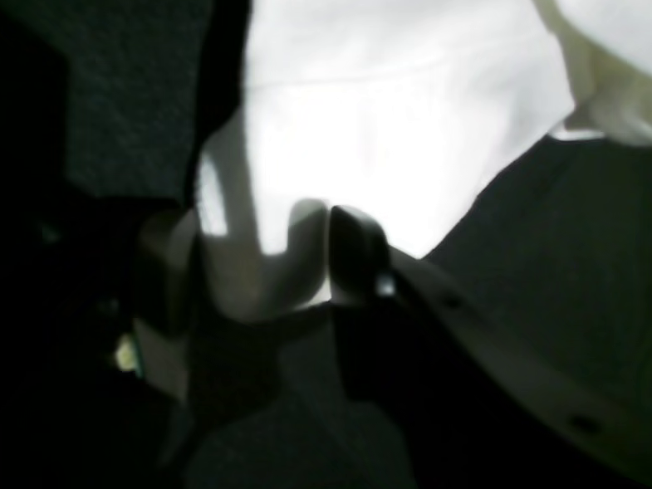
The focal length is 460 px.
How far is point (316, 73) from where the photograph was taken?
132 millimetres

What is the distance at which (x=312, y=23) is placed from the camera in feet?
0.43

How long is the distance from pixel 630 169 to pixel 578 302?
0.359ft

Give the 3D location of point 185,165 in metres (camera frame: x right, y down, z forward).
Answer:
(-0.043, -0.024, 0.134)

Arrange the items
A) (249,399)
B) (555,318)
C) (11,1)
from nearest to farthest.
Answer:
(11,1), (249,399), (555,318)

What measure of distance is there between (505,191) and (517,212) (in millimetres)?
19

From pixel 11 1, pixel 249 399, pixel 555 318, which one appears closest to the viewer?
pixel 11 1

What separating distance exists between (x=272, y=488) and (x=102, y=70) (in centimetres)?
16.2

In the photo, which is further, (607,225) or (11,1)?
(607,225)

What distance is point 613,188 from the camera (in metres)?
0.35

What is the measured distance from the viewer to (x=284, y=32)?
126 millimetres

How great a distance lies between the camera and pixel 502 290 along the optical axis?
276 mm

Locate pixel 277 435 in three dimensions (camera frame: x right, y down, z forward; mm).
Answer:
(-19, 75, 177)

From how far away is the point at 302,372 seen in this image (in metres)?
0.18

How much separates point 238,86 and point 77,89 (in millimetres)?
45

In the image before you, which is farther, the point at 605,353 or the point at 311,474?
the point at 605,353

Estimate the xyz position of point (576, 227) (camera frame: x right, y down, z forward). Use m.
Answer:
(0.161, -0.011, 0.325)

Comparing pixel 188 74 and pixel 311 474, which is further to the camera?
pixel 311 474

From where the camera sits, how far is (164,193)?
0.13m

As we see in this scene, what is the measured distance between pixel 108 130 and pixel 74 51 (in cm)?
2.2

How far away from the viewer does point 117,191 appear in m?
0.12

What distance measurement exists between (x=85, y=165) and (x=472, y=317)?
0.10 metres

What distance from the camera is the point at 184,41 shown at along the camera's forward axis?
5.19 inches
